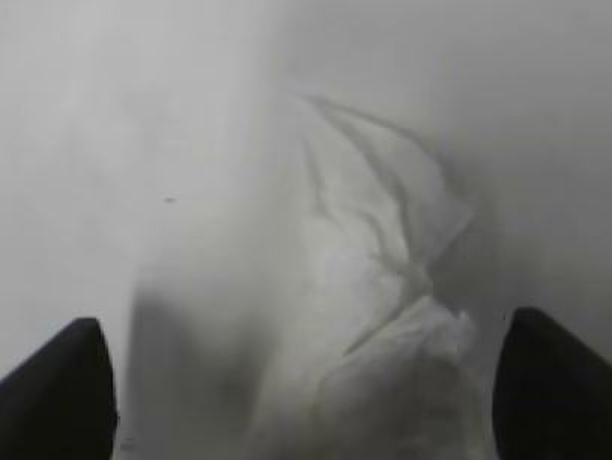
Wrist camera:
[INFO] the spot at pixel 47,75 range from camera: 0.137 metres
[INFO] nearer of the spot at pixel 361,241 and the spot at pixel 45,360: the spot at pixel 45,360
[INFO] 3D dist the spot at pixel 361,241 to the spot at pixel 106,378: 0.053 metres
